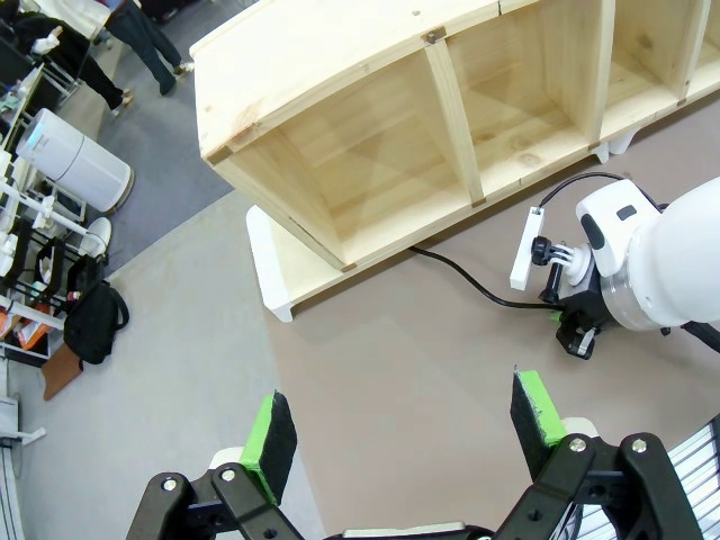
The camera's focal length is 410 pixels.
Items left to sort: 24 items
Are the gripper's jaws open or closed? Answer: Open
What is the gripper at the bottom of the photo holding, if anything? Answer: Nothing
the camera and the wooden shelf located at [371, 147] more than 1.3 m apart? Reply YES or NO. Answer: NO
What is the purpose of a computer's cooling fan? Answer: It moves air through the computer to carry heat away from its components.
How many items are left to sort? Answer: There are 24 items left to sort.
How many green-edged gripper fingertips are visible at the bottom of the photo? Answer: There are two green-edged fingertips.
